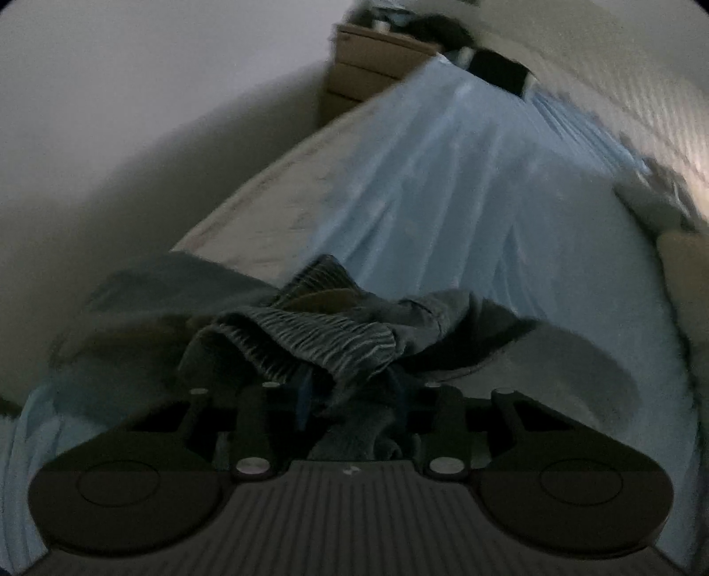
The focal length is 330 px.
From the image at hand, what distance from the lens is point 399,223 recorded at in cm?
40.0

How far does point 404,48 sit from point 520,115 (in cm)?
50.9

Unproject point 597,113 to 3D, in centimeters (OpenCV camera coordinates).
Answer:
(94.3, -71.3, 89.1)

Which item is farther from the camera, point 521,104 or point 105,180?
point 521,104

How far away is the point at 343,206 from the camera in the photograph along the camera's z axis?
1.316 feet

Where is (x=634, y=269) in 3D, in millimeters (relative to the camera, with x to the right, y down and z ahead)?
(510, -49, 450)

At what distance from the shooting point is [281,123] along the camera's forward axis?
108.5 centimetres

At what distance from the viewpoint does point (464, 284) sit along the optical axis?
363mm

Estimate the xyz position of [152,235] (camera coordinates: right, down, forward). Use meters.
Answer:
(-0.595, -0.177, 0.827)

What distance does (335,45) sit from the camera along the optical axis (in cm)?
101.0

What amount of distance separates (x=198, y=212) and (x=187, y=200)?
8.1cm

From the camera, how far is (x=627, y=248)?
48.0cm

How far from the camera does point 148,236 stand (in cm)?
81.5

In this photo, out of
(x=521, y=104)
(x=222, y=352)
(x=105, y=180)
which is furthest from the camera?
(x=521, y=104)

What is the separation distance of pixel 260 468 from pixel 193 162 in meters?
0.99

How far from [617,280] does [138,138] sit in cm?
103.1

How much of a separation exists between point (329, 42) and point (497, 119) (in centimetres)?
76.7

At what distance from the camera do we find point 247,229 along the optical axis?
36.8 cm

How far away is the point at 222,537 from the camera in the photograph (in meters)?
0.04

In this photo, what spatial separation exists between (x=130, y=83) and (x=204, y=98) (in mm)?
254

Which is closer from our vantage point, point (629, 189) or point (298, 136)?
point (629, 189)

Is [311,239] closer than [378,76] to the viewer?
Yes

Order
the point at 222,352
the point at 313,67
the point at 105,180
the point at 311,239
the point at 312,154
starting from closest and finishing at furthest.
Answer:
the point at 222,352, the point at 311,239, the point at 312,154, the point at 105,180, the point at 313,67
